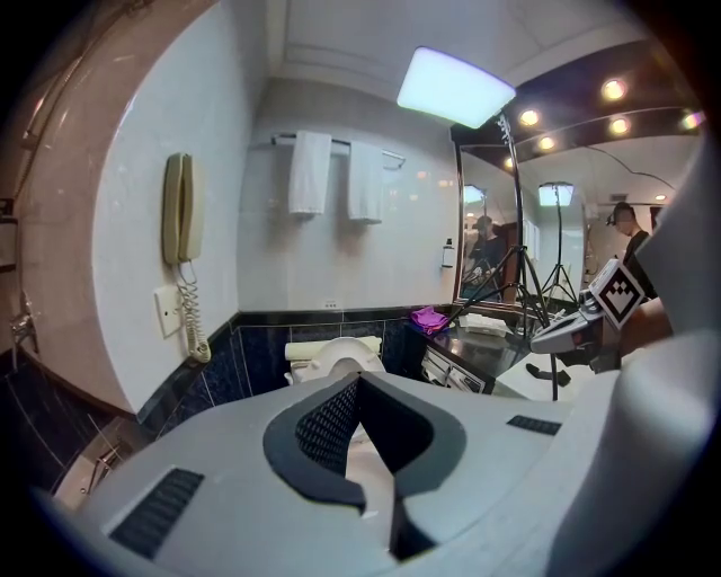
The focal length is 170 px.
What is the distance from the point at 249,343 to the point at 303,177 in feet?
2.391

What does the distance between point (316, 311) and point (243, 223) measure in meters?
0.482

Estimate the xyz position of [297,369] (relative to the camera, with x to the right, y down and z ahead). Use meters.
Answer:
(-0.236, 0.335, 0.633)

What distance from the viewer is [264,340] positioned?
2.273 ft

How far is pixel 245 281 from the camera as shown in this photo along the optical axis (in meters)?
0.634

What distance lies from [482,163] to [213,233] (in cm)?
148.4

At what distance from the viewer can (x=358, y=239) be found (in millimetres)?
753

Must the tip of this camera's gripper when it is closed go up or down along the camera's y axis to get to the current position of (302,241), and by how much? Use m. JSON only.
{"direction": "up", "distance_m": 0.240}

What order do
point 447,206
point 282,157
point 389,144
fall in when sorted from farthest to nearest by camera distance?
point 447,206
point 389,144
point 282,157

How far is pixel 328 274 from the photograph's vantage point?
2.419ft

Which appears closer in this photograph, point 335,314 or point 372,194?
point 372,194

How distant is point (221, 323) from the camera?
0.482 m

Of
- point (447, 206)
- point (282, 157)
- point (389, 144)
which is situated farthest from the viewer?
point (447, 206)

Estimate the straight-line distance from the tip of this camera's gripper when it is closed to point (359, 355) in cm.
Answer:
54.0

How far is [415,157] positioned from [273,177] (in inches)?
29.02

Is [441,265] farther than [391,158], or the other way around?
[441,265]

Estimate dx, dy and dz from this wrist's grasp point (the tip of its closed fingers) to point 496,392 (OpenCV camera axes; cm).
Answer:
(43.6, 28.4, 28.9)

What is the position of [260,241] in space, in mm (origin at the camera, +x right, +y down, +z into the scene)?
(-388, -182, 631)

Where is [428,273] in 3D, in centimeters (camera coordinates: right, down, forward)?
(40.0, -7.3, 90.0)

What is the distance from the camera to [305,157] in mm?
548

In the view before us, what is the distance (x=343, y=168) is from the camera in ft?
2.222

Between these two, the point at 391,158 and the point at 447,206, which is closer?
the point at 391,158

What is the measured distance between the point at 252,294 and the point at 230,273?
0.432 feet

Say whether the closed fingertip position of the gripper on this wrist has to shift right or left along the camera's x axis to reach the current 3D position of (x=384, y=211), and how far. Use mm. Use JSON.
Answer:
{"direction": "right", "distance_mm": 128}

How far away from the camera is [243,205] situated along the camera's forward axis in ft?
1.921

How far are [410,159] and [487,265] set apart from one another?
0.777 metres

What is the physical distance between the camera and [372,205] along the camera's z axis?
64.3 cm
